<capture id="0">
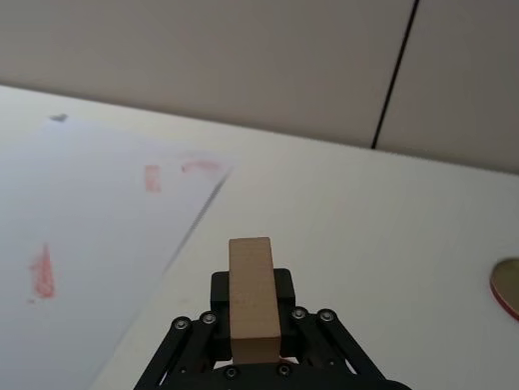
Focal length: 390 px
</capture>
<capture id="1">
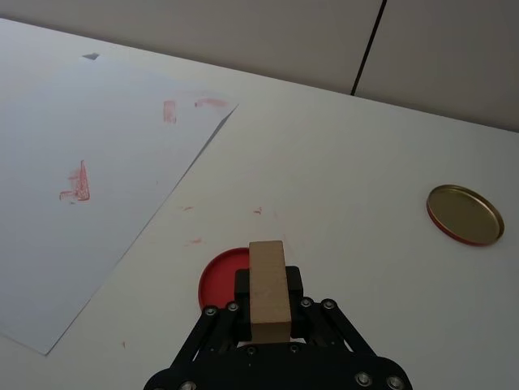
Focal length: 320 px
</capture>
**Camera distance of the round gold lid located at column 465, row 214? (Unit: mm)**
289

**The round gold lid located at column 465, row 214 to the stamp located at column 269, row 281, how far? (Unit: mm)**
229

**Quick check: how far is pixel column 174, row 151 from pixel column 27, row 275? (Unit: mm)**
156

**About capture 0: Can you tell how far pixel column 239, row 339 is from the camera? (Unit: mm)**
141

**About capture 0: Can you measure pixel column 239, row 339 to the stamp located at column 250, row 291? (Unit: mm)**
19

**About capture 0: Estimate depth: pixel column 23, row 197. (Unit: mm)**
315

